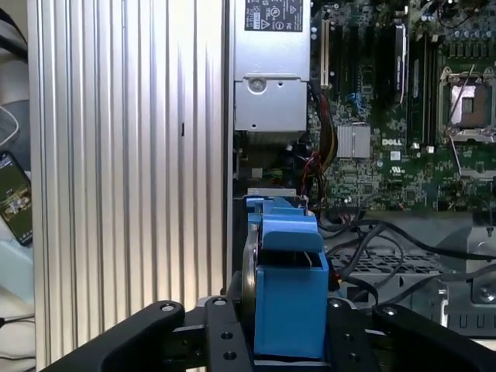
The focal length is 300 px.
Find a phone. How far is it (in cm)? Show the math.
Location: (16, 205)
Opposite edges: (14, 158), (17, 240)
Span in pixels = sqrt((17 - 14)**2 + (240 - 158)**2) = 82 px
Physical span ~ 15.0 cm
Depth = focal length * physical span / span in pixels = 300 * 15.0 / 82 = 54.9 cm
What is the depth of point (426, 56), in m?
0.389
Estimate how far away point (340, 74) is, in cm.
40.3
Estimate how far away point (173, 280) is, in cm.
44.1
